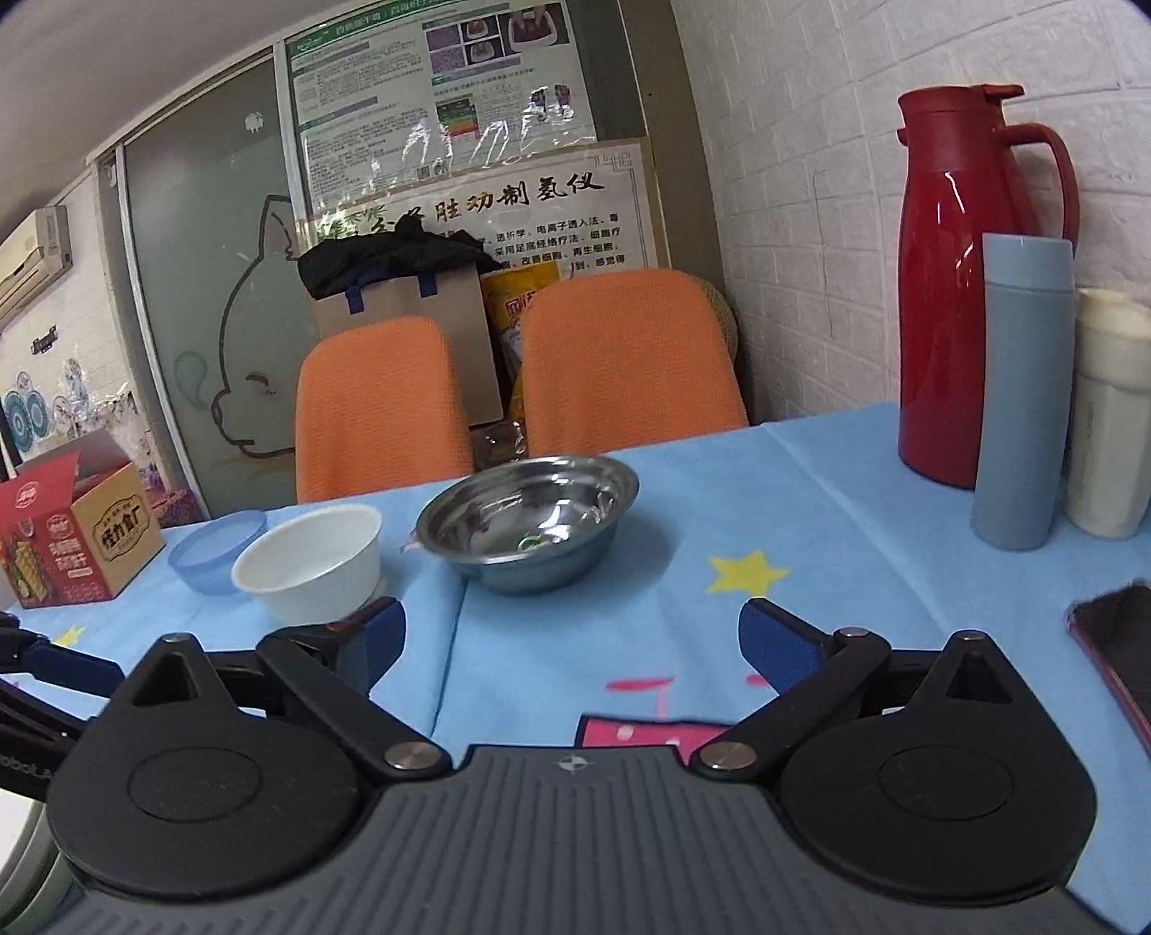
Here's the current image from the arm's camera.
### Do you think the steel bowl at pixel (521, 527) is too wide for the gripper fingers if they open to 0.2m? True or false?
False.

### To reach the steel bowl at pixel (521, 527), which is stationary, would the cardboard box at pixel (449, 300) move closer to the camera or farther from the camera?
closer

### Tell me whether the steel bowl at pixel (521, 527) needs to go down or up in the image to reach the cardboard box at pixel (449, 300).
up

